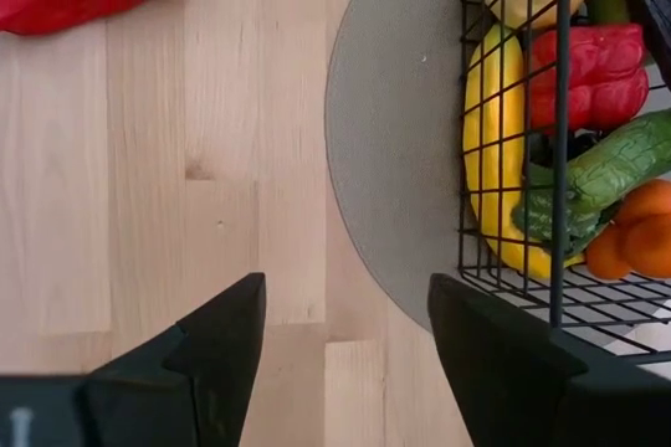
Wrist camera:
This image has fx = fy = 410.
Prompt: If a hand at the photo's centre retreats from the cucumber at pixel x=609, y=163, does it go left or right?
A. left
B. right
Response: A

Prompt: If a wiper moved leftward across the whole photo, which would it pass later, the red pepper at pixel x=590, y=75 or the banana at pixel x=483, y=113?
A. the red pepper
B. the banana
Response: B

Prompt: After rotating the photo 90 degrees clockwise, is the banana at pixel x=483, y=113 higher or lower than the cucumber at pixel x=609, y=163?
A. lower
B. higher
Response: B

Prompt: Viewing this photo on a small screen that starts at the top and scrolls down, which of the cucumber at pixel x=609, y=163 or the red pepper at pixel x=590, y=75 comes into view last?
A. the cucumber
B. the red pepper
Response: A

